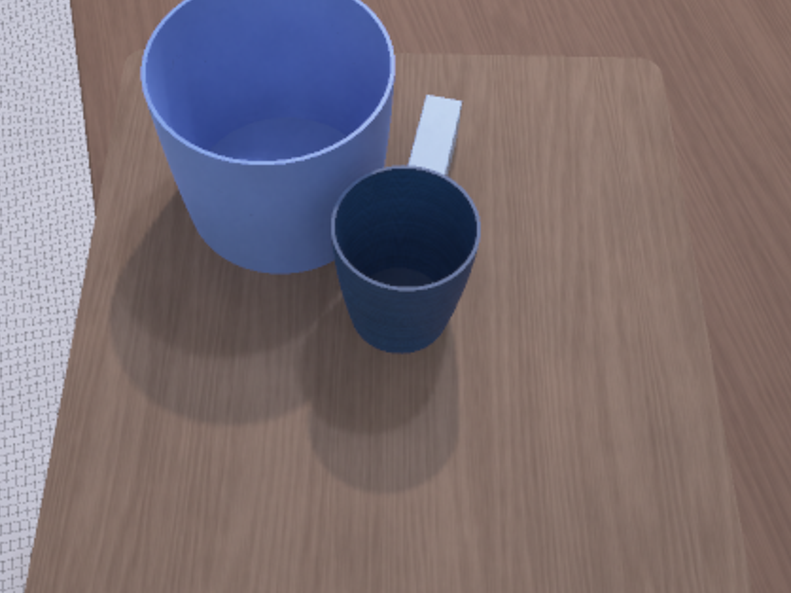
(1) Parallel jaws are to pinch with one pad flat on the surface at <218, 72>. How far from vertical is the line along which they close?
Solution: 87°
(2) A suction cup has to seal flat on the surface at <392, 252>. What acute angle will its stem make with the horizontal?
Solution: 9°
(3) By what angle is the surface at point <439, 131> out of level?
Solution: 0°
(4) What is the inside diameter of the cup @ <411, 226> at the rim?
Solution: 8 centimeters
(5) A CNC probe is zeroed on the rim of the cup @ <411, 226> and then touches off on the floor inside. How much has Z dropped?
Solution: 9 centimeters
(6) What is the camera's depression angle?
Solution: 60°
